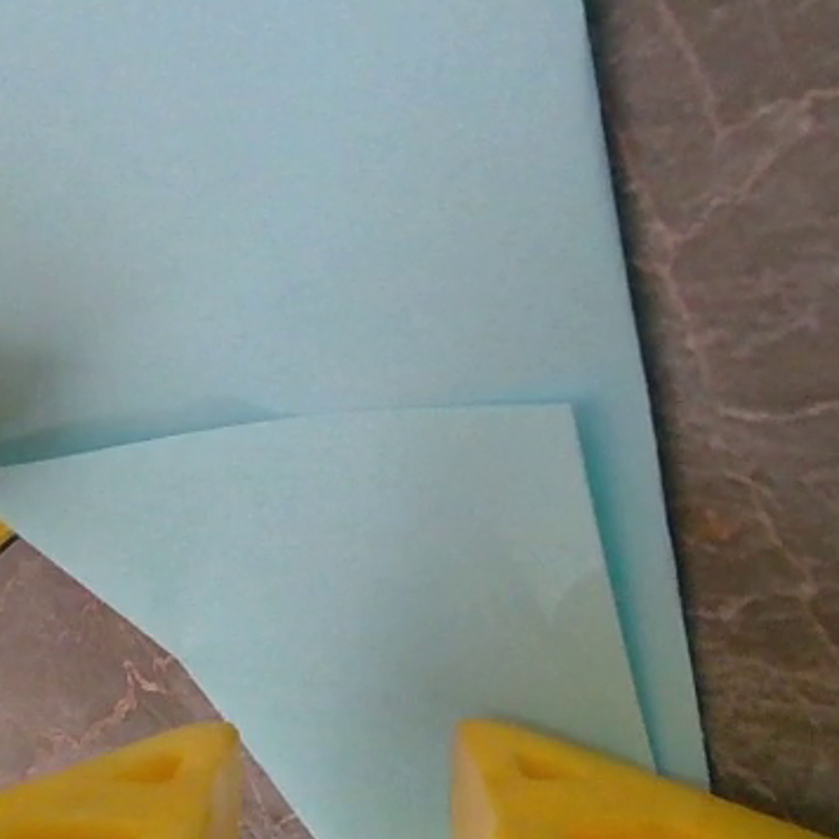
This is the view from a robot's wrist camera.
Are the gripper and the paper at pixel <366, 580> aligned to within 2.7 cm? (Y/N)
Y
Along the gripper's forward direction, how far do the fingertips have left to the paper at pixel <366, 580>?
1 cm
